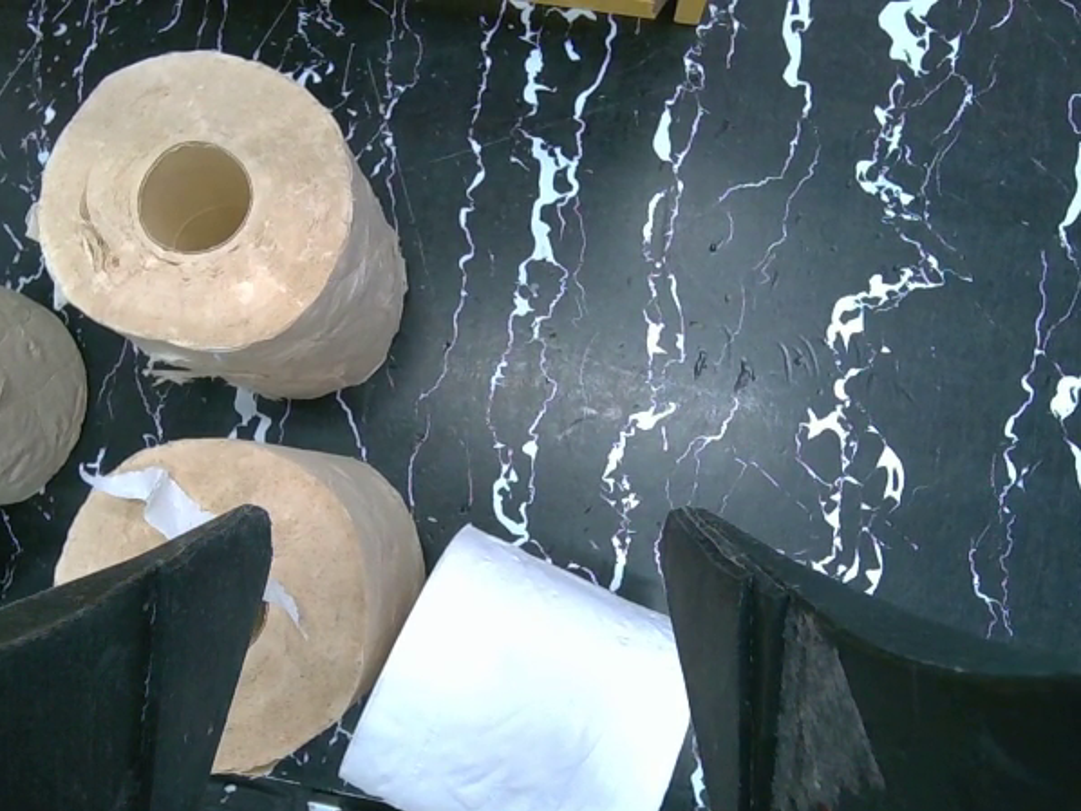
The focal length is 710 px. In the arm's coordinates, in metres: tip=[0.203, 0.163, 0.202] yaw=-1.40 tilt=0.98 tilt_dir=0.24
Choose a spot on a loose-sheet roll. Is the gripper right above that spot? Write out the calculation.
Loose-sheet roll: at (525, 721)
Going straight down, the gripper lands at: (519, 513)
Gap right in the picture ≈ 0.008 m
Gap up in the picture ≈ -0.067 m
Picture right, in the arm's axes = (cos(yaw), sin(yaw)) = (cos(-1.40), sin(-1.40)) = (0.170, -0.985)
Picture up, in the arm's axes = (-sin(yaw), cos(yaw)) = (0.985, 0.170)
Move = gap right × picture right + gap up × picture up = 0.008 × (0.170, -0.985) + (-0.067) × (0.985, 0.170) = (-0.065, -0.019) m
New position = tip + move = (0.203, 0.163) + (-0.065, -0.019) = (0.138, 0.144) m
Length of the move = √((-0.065)² + (-0.019)²) = 0.068 m
Lined up (within 0.02 m)? 0.068 ≥ 0.02, so no
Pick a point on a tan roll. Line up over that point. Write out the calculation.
Tan roll: at (6, 392)
Going straight down, the gripper lands at: (519, 513)
Gap right in the picture ≈ -0.212 m
Gap up in the picture ≈ 0.051 m
Picture right, in the arm's axes = (cos(yaw), sin(yaw)) = (cos(-1.40), sin(-1.40)) = (0.170, -0.985)
Picture up, in the arm's axes = (-sin(yaw), cos(yaw)) = (0.985, 0.170)
Move = gap right × picture right + gap up × picture up = -0.212 × (0.170, -0.985) + 0.051 × (0.985, 0.170) = (0.014, 0.217) m
New position = tip + move = (0.203, 0.163) + (0.014, 0.217) = (0.217, 0.380) m
Length of the move = √(0.014² + 0.217²) = 0.217 m
Already lined up (within 0.02 m)? 0.217 ≥ 0.02, so no
